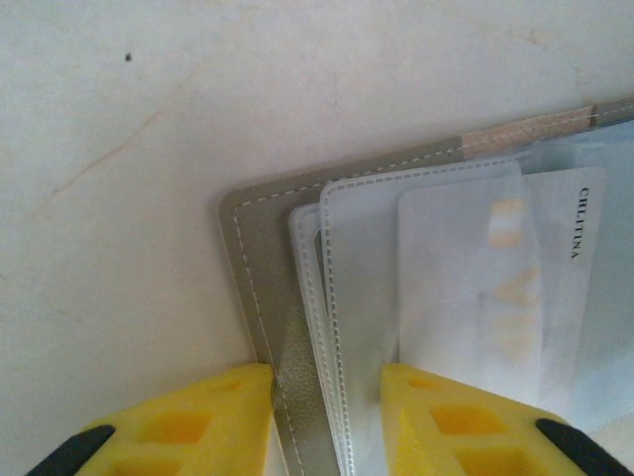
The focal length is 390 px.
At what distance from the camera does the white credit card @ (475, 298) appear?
~102 millimeters

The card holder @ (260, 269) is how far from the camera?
~85 millimeters

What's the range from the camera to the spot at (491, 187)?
~96 millimeters

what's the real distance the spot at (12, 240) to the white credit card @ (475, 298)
~103 millimeters

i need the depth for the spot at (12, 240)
~70 millimeters

